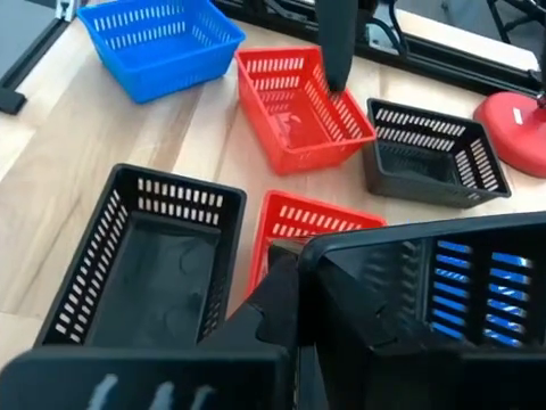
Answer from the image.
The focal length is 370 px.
### Pixel column 520, row 247 — depth?
It's roughly 5.6 inches from the lens.

### Roughly how far is pixel column 470, row 116 from pixel column 151, row 126 in the actual scene?
Around 17.5 inches, point to point.

### How far is pixel column 470, row 116 from where the picture was taken?
About 21.2 inches.

### Say how much deeper pixel column 151, row 126 sits than pixel column 61, row 224.
Estimated 3.2 inches.

